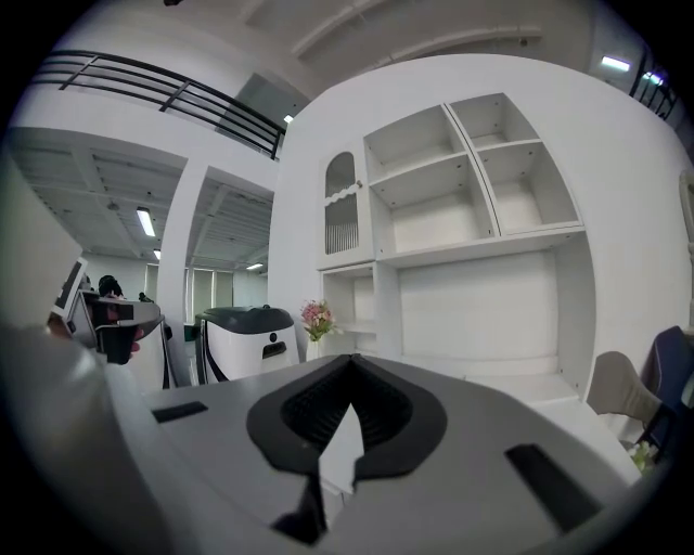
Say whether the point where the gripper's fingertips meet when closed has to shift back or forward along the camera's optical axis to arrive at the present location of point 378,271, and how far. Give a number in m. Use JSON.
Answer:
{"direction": "forward", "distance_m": 0.482}

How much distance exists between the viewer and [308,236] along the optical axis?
46.74 inches

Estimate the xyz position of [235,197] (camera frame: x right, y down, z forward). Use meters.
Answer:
(-1.664, -1.186, 1.957)

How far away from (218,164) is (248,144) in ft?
2.47

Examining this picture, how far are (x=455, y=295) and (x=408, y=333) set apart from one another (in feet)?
0.90

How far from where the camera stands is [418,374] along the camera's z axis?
3.01 inches

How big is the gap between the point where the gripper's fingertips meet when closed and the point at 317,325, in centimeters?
50.1

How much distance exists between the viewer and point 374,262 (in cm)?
57.9

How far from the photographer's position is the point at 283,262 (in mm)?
1389

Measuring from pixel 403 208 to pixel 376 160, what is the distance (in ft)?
0.94

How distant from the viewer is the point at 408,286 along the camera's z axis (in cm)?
73.9

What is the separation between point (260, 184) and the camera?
1.55m

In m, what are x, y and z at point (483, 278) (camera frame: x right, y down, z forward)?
(0.533, -0.005, 0.553)

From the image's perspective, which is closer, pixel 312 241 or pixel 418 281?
pixel 418 281

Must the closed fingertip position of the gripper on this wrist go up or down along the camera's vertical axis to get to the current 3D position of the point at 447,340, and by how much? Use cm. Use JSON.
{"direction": "down", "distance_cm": 21.0}

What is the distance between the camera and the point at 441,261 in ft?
2.00

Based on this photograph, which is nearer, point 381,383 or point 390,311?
point 381,383

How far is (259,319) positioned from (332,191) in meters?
0.76

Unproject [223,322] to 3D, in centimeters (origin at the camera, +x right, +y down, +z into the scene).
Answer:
(-64.6, 22.2, 70.4)

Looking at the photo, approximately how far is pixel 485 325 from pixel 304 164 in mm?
1836

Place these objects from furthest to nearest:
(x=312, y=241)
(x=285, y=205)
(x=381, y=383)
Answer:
1. (x=285, y=205)
2. (x=312, y=241)
3. (x=381, y=383)

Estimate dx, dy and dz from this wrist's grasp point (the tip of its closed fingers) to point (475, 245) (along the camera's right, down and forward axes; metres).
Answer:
(0.363, -0.149, 0.289)

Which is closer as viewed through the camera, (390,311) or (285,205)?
(390,311)

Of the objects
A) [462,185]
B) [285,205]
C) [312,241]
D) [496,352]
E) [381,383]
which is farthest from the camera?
[285,205]

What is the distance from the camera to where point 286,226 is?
1418mm

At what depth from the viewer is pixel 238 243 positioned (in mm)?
3682

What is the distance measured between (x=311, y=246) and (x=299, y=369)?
3.717 feet
